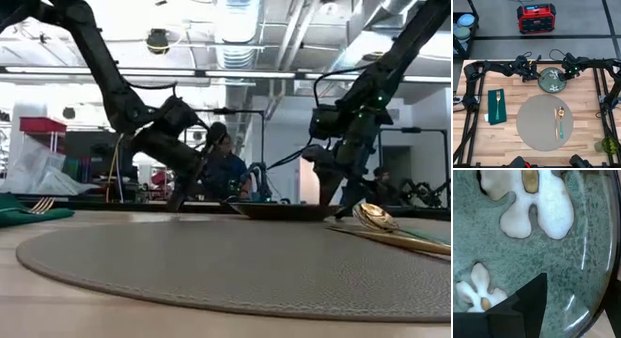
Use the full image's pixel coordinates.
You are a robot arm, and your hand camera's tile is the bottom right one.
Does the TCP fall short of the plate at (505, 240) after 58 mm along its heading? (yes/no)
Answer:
no
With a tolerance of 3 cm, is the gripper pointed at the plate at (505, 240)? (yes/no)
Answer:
no
